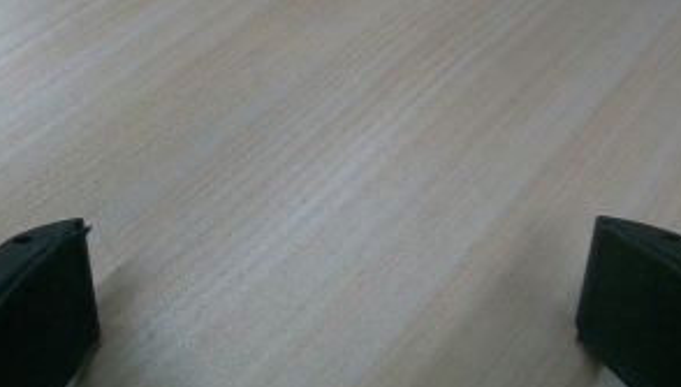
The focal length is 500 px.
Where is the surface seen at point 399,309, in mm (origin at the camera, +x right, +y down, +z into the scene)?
(12, 24, 104)

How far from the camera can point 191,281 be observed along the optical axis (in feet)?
0.336

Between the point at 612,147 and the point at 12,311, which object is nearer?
the point at 12,311

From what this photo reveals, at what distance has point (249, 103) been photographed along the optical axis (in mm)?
123

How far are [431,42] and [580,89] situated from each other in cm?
3.9

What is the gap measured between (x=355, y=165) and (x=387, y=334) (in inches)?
1.54

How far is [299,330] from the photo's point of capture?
10.0 cm

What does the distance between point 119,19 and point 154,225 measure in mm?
63

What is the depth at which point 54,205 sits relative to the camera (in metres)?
0.107

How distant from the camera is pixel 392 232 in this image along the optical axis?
112mm

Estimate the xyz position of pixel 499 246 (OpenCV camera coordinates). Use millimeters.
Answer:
(34, 12, 113)

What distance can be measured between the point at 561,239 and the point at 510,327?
0.080 feet

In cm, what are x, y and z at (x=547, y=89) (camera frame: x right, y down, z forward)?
(5.3, -2.7, 13.4)

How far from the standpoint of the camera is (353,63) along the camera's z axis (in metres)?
0.132

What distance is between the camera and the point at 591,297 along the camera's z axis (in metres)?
0.087

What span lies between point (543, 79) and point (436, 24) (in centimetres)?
3.2

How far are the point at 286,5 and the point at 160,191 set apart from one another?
0.064 m

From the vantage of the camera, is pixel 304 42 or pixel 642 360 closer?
pixel 642 360

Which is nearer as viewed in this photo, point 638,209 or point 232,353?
point 232,353

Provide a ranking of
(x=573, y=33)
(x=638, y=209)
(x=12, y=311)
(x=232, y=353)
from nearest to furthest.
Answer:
1. (x=12, y=311)
2. (x=232, y=353)
3. (x=638, y=209)
4. (x=573, y=33)

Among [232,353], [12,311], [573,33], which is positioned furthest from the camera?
[573,33]

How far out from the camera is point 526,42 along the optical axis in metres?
0.140

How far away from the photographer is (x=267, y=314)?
10.1 centimetres
